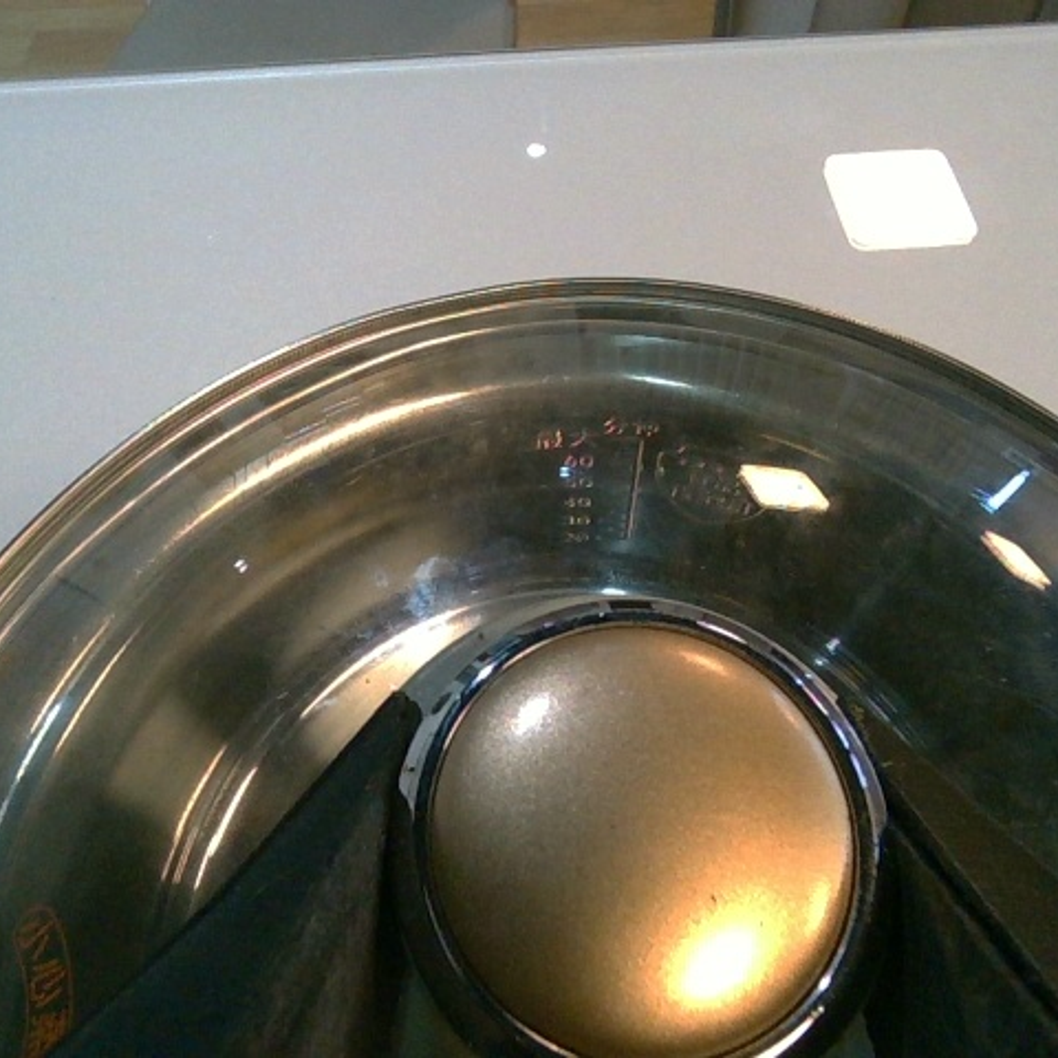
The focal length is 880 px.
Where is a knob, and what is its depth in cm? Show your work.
Pixel: (640, 847)
Opposite edges: (428, 841), (858, 841)
Apparent size = 858 − 428 = 430 px
True size ≈ 3.8 cm
Depth = focal length × true size / apparent size = 880 × 3.8 / 430 = 7.8 cm
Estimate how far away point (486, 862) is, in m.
0.08
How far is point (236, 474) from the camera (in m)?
0.17
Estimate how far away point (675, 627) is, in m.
0.09
